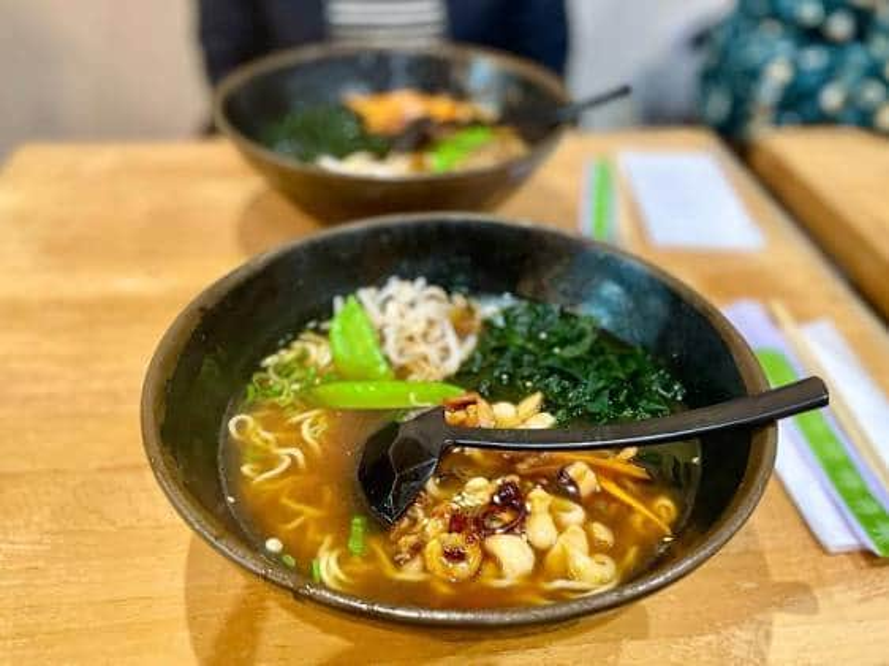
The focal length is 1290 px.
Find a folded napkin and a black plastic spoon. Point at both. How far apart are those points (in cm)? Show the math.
Folded napkin: pixel (688, 201), depth ≈ 62.8 cm
Black plastic spoon: pixel (431, 440), depth ≈ 41.0 cm
Offset in the image plane ≈ 15.7 cm
Depth offset = 62.8 - 41.0 = 21.8 cm
Distance = sqrt(offset in the image plane^2 + depth offset^2) = sqrt(15.7^2 + 21.8^2) = 26.9 cm
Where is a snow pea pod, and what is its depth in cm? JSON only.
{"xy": [382, 394], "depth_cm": 46.1}
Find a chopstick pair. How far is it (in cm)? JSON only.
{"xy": [834, 389], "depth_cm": 49.7}
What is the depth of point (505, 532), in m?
0.401
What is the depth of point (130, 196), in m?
0.623
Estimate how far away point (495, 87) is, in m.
0.669
